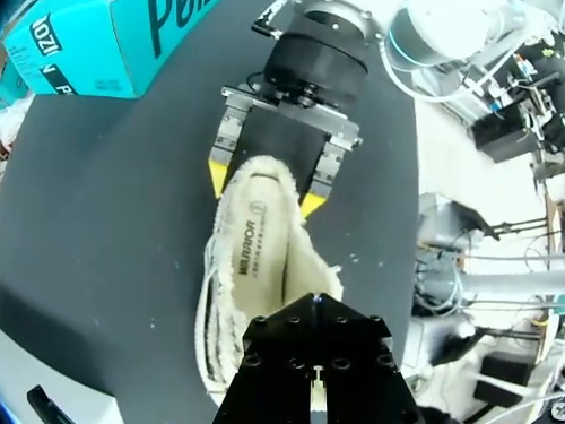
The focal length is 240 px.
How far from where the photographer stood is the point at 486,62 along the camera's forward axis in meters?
1.100

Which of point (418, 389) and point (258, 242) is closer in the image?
point (258, 242)

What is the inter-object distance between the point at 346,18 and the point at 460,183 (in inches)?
70.78

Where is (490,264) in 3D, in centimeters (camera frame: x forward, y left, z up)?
(98.9, -121.7, -31.7)

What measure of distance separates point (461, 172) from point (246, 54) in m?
1.839

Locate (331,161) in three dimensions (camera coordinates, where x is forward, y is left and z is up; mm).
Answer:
(217, -45, 48)

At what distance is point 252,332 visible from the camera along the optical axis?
0.087m

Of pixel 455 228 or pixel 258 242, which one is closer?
pixel 258 242

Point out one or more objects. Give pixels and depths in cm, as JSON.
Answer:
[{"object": "shoe", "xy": [259, 261], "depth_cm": 22.5}]

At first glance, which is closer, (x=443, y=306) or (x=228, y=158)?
(x=228, y=158)

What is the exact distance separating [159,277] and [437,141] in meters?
1.833

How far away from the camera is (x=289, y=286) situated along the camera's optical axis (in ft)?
0.697

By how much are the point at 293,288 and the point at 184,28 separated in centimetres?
37.7

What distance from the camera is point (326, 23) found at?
0.147 m

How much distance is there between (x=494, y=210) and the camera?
59.38 inches

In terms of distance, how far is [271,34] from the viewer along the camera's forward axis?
0.580 feet

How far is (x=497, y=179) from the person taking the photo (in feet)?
5.303

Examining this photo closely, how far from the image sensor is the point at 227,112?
0.199m
